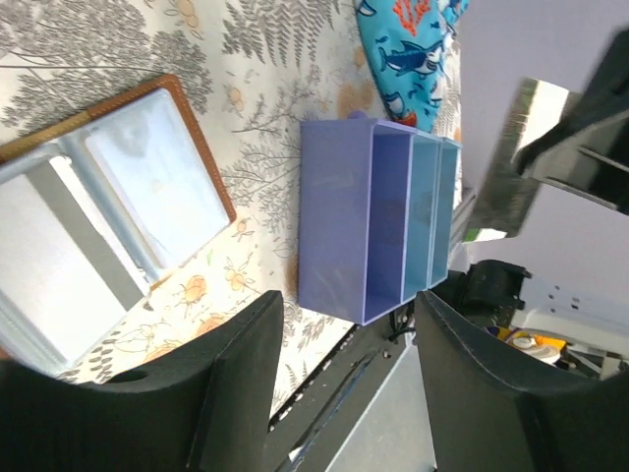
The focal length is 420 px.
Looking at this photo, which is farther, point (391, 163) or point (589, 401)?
point (391, 163)

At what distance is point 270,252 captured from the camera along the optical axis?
1.164ft

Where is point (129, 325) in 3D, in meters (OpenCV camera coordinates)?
(-0.108, 0.053, 0.259)

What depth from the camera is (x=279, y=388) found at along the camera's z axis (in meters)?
0.385

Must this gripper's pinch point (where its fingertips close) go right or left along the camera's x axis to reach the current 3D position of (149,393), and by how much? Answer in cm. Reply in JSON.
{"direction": "left", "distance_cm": 3.3}

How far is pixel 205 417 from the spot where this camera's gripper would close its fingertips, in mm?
82

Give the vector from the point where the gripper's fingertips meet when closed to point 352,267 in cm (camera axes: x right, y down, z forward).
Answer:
(1.9, 0.6, 20.0)

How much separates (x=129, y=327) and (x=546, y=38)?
2.408 ft

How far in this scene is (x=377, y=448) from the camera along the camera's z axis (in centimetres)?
57.3

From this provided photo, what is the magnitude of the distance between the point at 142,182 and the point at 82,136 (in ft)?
0.120

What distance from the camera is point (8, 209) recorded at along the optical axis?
0.190m

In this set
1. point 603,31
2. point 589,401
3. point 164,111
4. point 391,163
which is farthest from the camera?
point 603,31

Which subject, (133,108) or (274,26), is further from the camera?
(274,26)

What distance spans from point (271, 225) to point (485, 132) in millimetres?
590

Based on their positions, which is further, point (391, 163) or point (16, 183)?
point (391, 163)

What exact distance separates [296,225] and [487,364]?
306 millimetres

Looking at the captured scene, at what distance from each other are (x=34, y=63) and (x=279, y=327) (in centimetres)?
17.2

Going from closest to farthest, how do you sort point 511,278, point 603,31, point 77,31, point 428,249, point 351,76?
1. point 77,31
2. point 351,76
3. point 428,249
4. point 511,278
5. point 603,31

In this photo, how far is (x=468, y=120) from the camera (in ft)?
2.581

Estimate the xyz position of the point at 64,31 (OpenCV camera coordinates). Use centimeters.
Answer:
(-11.8, -9.7, 21.3)

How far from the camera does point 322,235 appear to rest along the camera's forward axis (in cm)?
36.4

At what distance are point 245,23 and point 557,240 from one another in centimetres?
73.2

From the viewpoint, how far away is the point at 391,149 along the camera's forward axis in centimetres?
38.9

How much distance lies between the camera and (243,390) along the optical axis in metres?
0.096

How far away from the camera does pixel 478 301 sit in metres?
0.537

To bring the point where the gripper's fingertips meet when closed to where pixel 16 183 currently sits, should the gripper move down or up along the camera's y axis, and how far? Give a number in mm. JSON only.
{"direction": "up", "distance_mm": 43}

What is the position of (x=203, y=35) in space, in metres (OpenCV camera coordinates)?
(-0.069, -0.127, 0.276)
